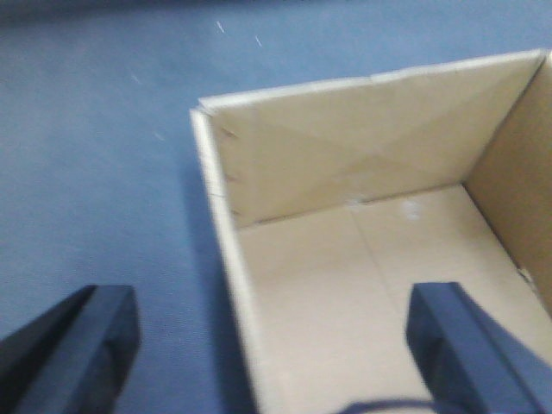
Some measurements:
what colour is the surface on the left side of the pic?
Dark blue
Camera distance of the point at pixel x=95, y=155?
56.8cm
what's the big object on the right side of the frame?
It's an open, empty cardboard box.
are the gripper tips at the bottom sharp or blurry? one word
Blurry
